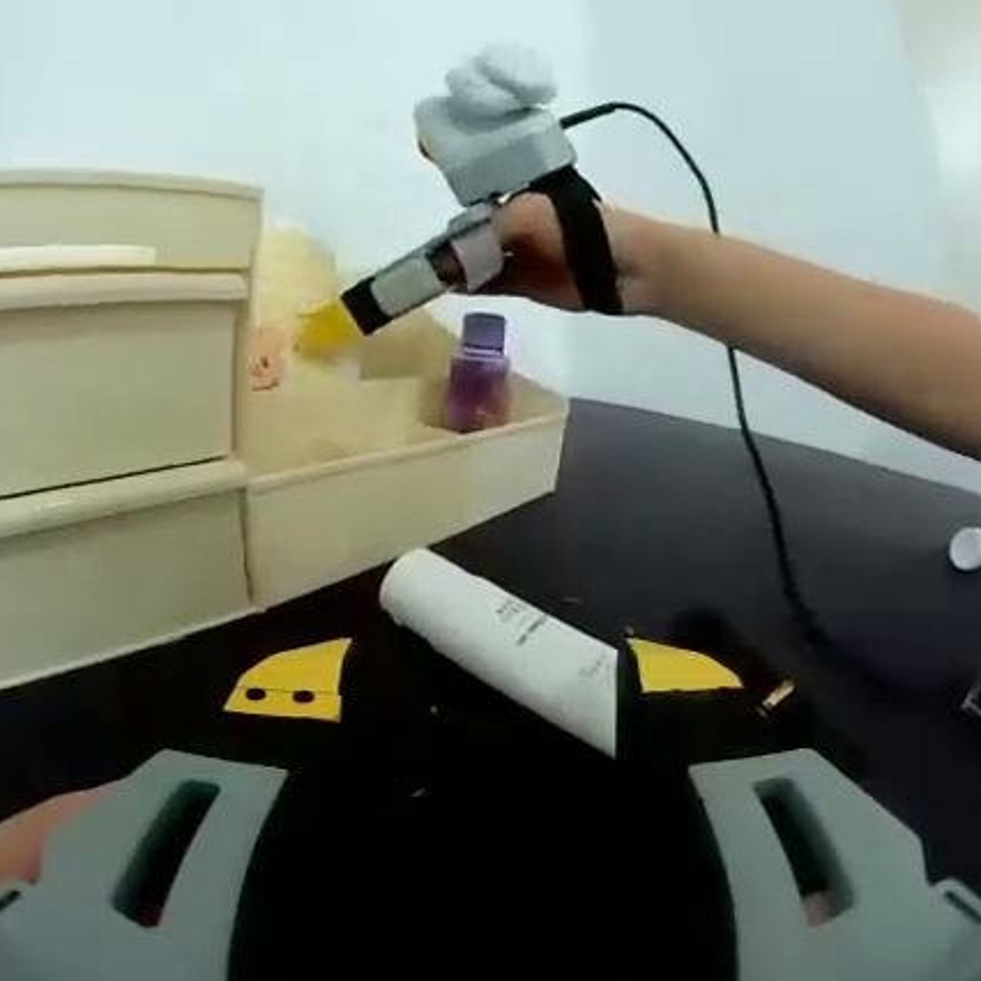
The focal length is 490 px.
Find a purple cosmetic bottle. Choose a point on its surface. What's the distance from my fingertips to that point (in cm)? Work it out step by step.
Where the fingertips would meet: at (465, 617), depth ≈ 12.4 cm
Purple cosmetic bottle: at (482, 376), depth ≈ 28.8 cm
Forward = object depth - fingertip depth = 28.8 - 12.4 = 16.4 cm
Right of the fingertips ≈ 0.7 cm
Down from the fingertips ≈ -8.2 cm
Distance = √(forward² + right² + down²) = √(16.4² + 0.7² + (-8.2)²) = 18.3 cm
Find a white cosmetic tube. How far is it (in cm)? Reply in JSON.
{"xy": [503, 641], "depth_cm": 13.6}
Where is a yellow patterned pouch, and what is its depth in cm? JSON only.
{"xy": [286, 314], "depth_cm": 27.0}
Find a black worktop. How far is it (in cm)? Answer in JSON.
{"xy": [837, 569], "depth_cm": 21.4}
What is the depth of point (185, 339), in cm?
12.1
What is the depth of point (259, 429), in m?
0.21
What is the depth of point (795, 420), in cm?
53.5
